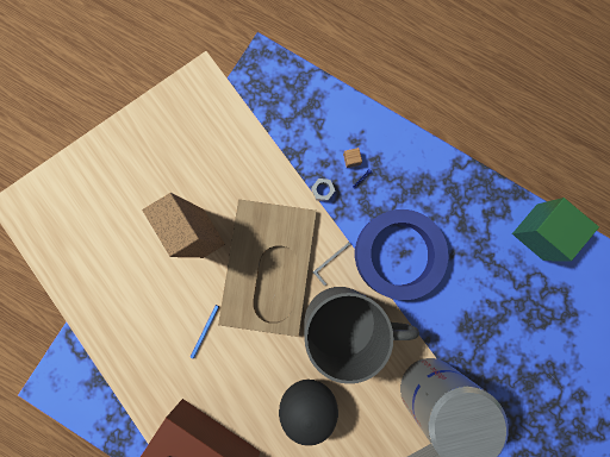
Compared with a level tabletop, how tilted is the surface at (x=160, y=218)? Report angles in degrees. ~0 degrees
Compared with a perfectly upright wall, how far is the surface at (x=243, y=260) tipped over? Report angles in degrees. ~90 degrees
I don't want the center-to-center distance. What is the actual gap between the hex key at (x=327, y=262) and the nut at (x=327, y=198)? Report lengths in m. ~0.057m
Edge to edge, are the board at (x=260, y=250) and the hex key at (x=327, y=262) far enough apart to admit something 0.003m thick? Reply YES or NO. YES
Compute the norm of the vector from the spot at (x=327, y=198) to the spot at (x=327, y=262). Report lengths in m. ~0.080m
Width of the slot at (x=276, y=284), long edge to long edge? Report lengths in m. ~0.049m
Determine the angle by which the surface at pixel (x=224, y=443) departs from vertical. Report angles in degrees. ~0 degrees
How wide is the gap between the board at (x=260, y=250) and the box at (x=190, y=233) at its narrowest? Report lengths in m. ~0.009m
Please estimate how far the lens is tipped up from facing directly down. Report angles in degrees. ~5 degrees
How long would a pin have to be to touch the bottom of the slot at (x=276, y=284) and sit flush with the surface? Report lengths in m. ~0.010m
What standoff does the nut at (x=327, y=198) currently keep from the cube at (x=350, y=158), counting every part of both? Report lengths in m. ~0.028m
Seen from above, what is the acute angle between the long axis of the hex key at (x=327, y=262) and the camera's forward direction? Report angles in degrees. ~49 degrees
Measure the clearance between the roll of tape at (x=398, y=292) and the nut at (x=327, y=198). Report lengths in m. ~0.056m
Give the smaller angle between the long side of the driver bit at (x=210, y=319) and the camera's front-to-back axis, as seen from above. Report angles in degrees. ~24 degrees
